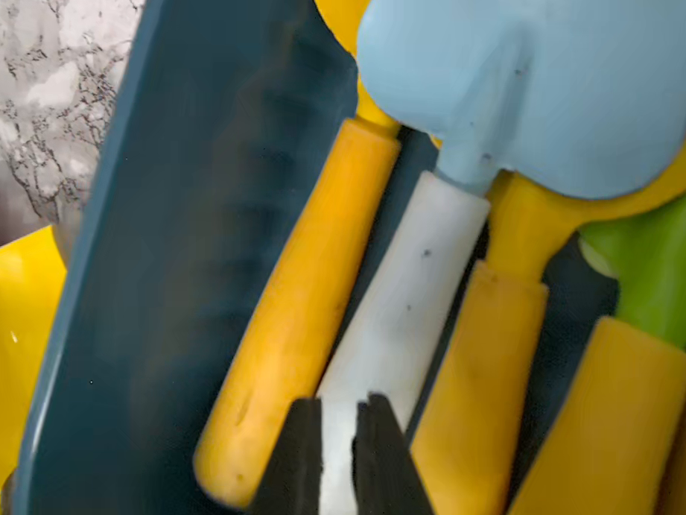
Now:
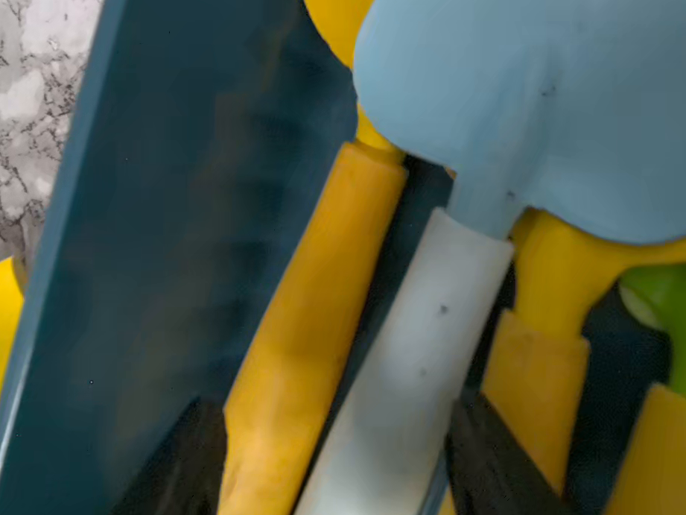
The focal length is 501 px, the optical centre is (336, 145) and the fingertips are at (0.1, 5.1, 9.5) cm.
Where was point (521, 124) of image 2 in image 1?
[498, 97]
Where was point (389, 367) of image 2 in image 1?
[381, 304]
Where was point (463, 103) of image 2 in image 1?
[449, 80]
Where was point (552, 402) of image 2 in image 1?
[516, 332]
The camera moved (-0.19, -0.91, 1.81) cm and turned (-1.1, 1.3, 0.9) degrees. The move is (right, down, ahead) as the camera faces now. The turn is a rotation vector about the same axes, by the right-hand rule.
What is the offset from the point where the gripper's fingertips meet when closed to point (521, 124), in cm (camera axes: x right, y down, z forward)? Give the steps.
Match in image 1: (498, 97)
Lens distortion: small
Corrected for the turn = (498, 97) rotated by (1.1, -1.3, -0.9) degrees = (485, 85)
Shift in y = 85 - 124 = -39 px
Pixels from centre = 85 - 145 = -60 px
Depth = (focal length * move down - pixels from centre * move ahead) / shift = (501 * (-0.91) - (-60) * 1.81) / (-39) = (-455.91 - (-108.6)) / (-39) = -347.31 / (-39) = 8.9 cm
Right of the camera = (x - centre x) * depth / focal length = (521 - 336) * 8.9 / 501 = 3.3 cm
Down from the camera = (y - centre y) * depth / focal length = (124 - 145) * 8.9 / 501 = -0.4 cm
From the fingertips = (right, down, depth) - fingertips = (3.3, -0.4, 8.9) - (0.1, 5.1, 9.5) = (3.2, -5.5, -0.6) cm
Between the fingers? no
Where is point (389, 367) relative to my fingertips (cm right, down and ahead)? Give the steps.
Match in image 1: (381, 304)
Lens distortion: small
Corrected for the turn = (381, 304) rotated by (1.1, -1.3, -0.9) degrees = (372, 293)
Shift in y = 293 - 367 = -74 px
Pixels from centre = 293 - 145 = 148 px
Depth = (focal length * move down - pixels from centre * move ahead) / shift = (501 * (-0.91) - 148 * 1.81) / (-74) = (-455.91 - 267.88) / (-74) = -723.79 / (-74) = 9.8 cm
Right of the camera ≈ 1.0 cm
Down from the camera ≈ 4.1 cm
From the fingertips = (right, down, depth) - fingertips = (1.0, 4.1, 9.8) - (0.1, 5.1, 9.5) = (0.9, -1.0, 0.3) cm
Between the fingers? maybe
